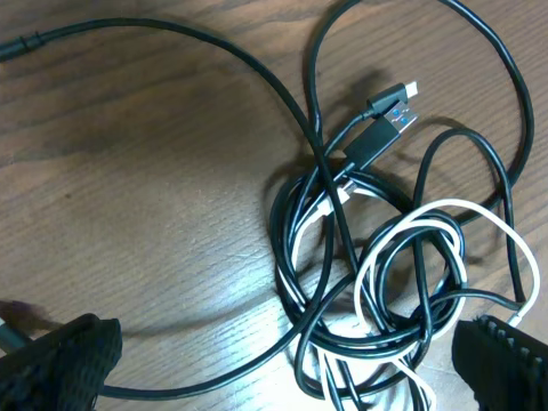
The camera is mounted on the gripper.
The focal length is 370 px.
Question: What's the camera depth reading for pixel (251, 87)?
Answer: 203 mm

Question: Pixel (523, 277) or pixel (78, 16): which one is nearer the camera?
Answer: pixel (78, 16)

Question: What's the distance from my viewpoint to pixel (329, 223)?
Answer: 208 mm

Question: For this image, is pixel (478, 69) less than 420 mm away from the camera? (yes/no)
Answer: yes

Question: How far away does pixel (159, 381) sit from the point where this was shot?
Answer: 202 mm

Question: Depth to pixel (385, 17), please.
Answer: 212 mm

